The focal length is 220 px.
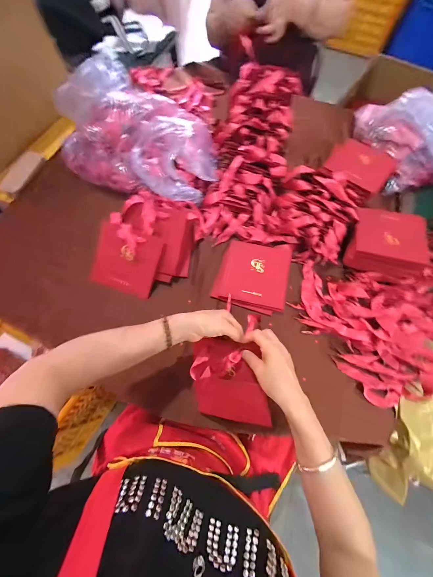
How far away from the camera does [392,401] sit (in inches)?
17.01

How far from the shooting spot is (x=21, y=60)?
1041mm

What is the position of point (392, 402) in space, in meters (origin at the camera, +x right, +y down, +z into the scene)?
(0.339, 0.219, 0.432)

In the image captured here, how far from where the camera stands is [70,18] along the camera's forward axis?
117.0cm

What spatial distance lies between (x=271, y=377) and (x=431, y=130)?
2.590 ft

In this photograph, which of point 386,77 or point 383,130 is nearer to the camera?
point 383,130

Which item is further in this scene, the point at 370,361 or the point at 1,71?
the point at 1,71

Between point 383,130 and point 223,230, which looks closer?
point 223,230

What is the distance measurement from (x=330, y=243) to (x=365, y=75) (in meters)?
1.419

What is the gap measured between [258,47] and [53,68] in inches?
44.18

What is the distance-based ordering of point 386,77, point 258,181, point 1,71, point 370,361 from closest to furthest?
point 370,361
point 258,181
point 1,71
point 386,77

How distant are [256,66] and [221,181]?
39.4 centimetres

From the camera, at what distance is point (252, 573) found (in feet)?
0.615

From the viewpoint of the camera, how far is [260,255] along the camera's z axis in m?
0.516

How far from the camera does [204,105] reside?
2.510 ft

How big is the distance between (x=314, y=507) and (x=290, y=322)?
0.285m

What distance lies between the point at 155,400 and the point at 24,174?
0.808 m

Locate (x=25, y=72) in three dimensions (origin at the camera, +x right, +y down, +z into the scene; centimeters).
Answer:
(-91.7, -103.6, 107.7)

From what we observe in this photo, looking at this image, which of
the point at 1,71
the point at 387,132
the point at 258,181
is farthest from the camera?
the point at 1,71

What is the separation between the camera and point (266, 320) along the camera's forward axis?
480mm

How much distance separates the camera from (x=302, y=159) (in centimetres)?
68.9

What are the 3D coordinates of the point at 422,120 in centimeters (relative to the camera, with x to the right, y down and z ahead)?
(56.0, -45.6, 61.1)

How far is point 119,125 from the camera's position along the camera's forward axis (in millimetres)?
549
